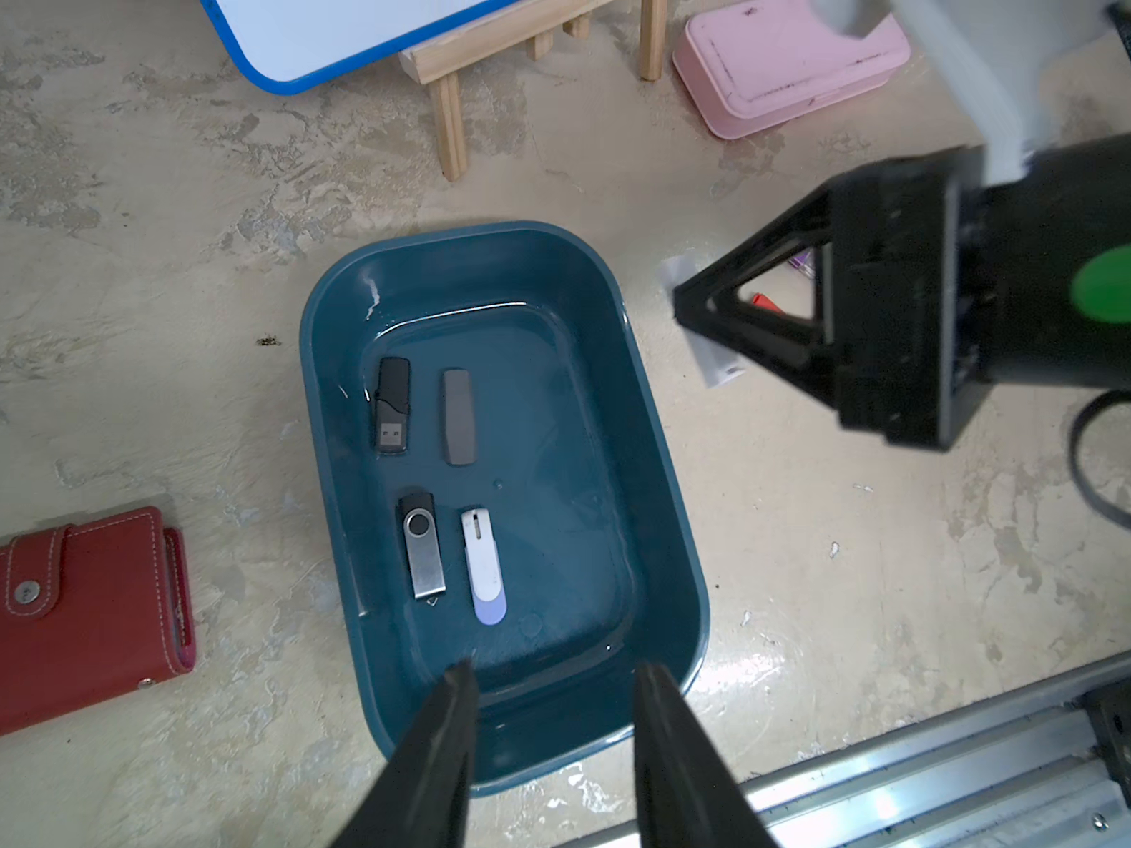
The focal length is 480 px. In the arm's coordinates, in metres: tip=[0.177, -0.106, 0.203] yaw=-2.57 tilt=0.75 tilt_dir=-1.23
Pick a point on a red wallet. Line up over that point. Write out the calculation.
Red wallet: pixel (49, 623)
Going straight down, the gripper lands at: (493, 600)
Error right in the picture ~ -0.204 m
Error up in the picture ~ -0.006 m
Picture right, in the arm's axes = (cos(yaw), sin(yaw)) = (cos(-2.57), sin(-2.57)) = (-0.841, -0.541)
Picture up, in the arm's axes = (-sin(yaw), cos(yaw)) = (0.541, -0.841)
Move = error right * picture right + error up * picture up = -0.204 * (-0.841, -0.541) + (-0.006) * (0.541, -0.841) = (0.168, 0.115) m
New position = tip + move = (0.177, -0.106) + (0.168, 0.115) = (0.345, 0.009) m
Length of the move = sqrt(0.168**2 + 0.115**2) = 0.204 m
Lined up to begin with (within 0.02 m)? 0.204 >= 0.02, so no
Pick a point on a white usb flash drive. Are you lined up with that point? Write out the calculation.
White usb flash drive: pixel (483, 558)
Going straight down, the gripper lands at: (493, 600)
Error right in the picture ~ -0.007 m
Error up in the picture ~ 0.021 m
Picture right, in the arm's axes = (cos(yaw), sin(yaw)) = (cos(-2.57), sin(-2.57)) = (-0.841, -0.541)
Picture up, in the arm's axes = (-sin(yaw), cos(yaw)) = (0.541, -0.841)
Move = error right * picture right + error up * picture up = -0.007 * (-0.841, -0.541) + 0.021 * (0.541, -0.841) = (0.017, -0.014) m
New position = tip + move = (0.177, -0.106) + (0.017, -0.014) = (0.194, -0.120) m
Length of the move = sqrt(0.017**2 + (-0.014)**2) = 0.022 m
Lined up (within 0.02 m)? 0.022 >= 0.02, so no
